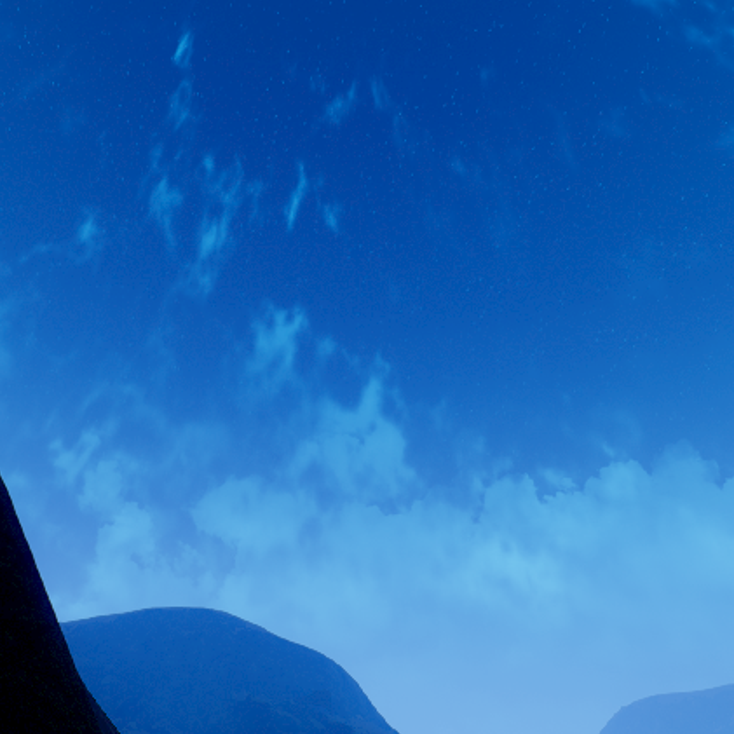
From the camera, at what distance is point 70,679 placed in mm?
8242

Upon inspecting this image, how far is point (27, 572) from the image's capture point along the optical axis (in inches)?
350

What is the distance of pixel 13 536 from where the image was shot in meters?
9.28

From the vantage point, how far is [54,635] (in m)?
8.51

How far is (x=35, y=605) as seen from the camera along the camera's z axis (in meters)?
8.41
